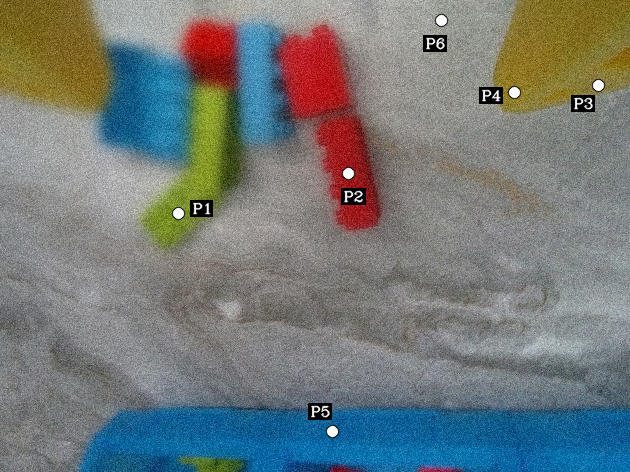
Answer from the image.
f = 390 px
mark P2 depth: 216 mm
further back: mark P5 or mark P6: mark P5
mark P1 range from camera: 276 mm
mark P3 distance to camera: 75 mm
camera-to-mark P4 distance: 86 mm
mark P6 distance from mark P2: 98 mm
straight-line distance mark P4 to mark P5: 241 mm
